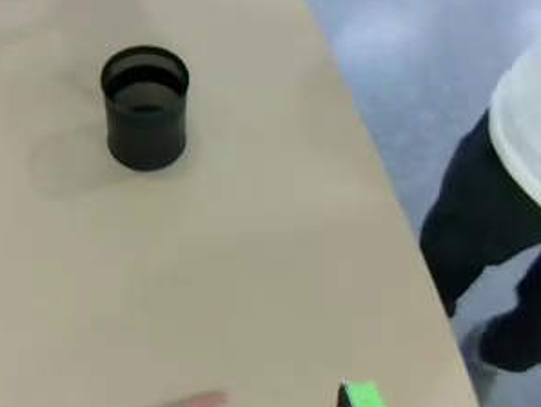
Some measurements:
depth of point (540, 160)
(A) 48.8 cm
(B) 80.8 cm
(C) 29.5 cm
B

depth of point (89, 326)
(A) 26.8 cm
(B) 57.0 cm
B

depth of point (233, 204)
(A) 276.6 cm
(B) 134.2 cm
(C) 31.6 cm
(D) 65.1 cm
D

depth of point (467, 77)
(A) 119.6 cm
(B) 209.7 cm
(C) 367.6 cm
B

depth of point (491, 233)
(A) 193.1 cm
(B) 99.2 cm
B

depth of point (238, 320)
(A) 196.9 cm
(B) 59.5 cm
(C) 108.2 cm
B

